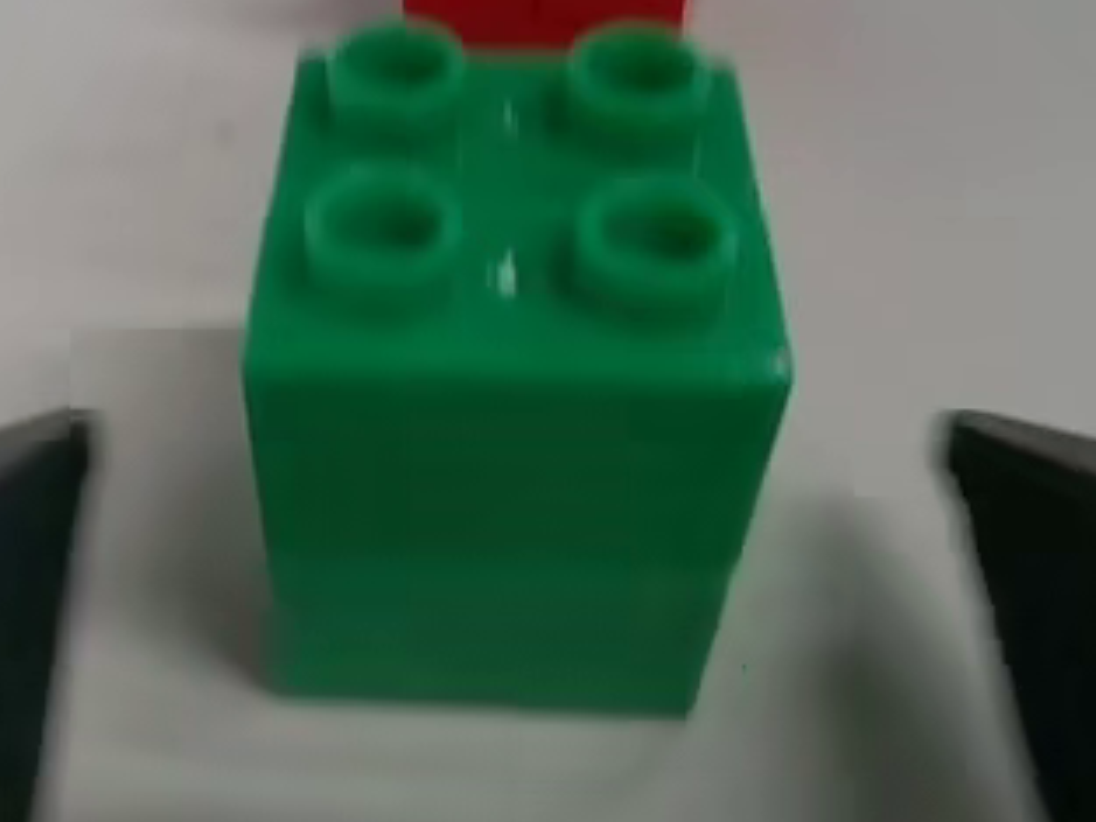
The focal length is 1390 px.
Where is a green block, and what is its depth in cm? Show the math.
Position in the image: (519, 369)
Endpoints: (250, 313), (779, 313)
Apparent size = 779 − 250 = 529 px
Physical size ≈ 3.1 cm
Distance = focal length × physical size / apparent size = 1390 × 3.1 / 529 = 8.1 cm
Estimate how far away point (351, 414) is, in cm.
8.1
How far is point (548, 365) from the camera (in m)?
0.078
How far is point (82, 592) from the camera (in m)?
0.104
